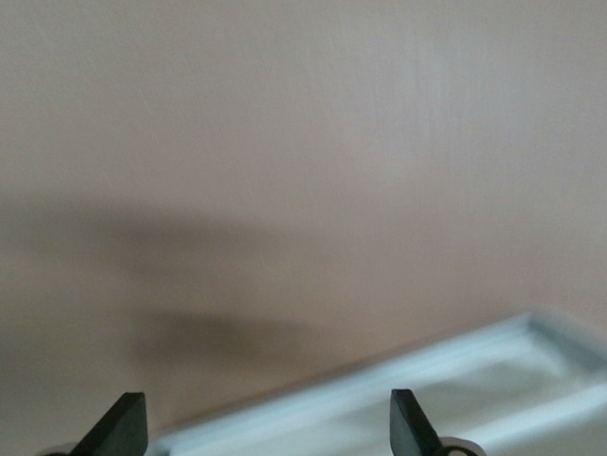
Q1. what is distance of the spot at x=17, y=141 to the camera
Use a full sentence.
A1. The range from the camera to the spot at x=17, y=141 is 242mm.

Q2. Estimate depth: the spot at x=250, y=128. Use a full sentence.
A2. Along the camera's viewing axis, the spot at x=250, y=128 is 249mm out.

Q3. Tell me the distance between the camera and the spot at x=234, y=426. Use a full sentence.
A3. From where the picture was taken, the spot at x=234, y=426 is about 266mm away.

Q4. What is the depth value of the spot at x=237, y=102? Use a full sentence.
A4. Looking through the camera, the spot at x=237, y=102 is about 245mm away.

